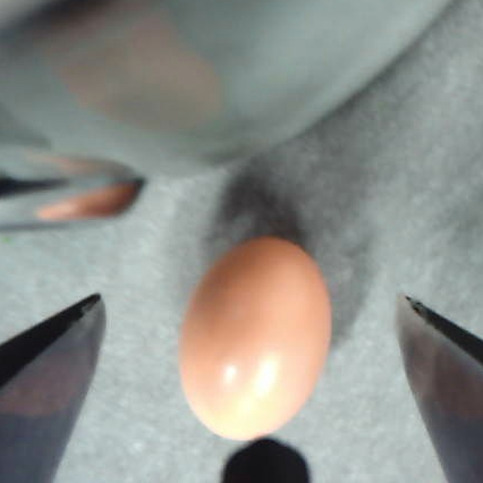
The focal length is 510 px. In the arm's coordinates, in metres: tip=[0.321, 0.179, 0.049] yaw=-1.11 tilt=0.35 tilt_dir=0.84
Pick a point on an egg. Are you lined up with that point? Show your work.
Egg: at (256, 336)
Spot straight below the gripper: (259, 306)
Offset right in the picture ≈ 0.000 m
Offset up in the picture ≈ -0.008 m
Picture right, in the arm's axes = (cos(yaw), sin(yaw)) = (cos(-1.11), sin(-1.11)) = (0.445, -0.896)
Picture up, in the arm's axes = (-sin(yaw), cos(yaw)) = (0.896, 0.445)
Move = offset right × picture right + offset up × picture up = 0.000 × (0.445, -0.896) + (-0.008) × (0.896, 0.445) = (-0.007, -0.004) m
Goal = tip + move = (0.321, 0.179) + (-0.007, -0.004) = (0.314, 0.175) m
Distance to move = √((-0.007)² + (-0.004)²) = 0.008 m
Lined up (within 0.02 m)? 0.008 < 0.02, so yes
